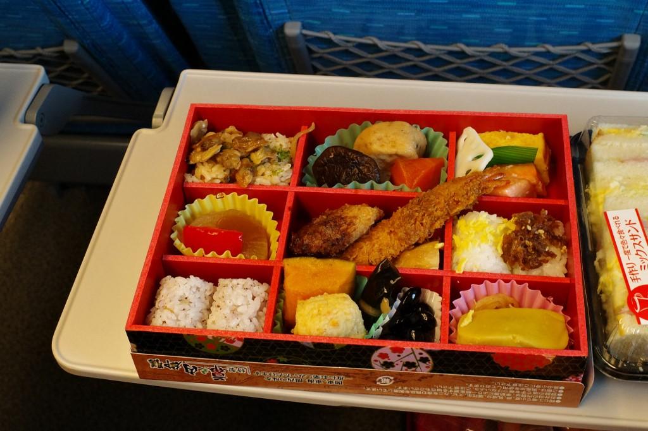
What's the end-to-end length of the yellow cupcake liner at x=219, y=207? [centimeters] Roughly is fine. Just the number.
5
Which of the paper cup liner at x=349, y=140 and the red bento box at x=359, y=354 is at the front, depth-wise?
red bento box
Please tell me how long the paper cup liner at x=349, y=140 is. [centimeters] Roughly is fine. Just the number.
7
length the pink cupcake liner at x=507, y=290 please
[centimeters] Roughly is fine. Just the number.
5
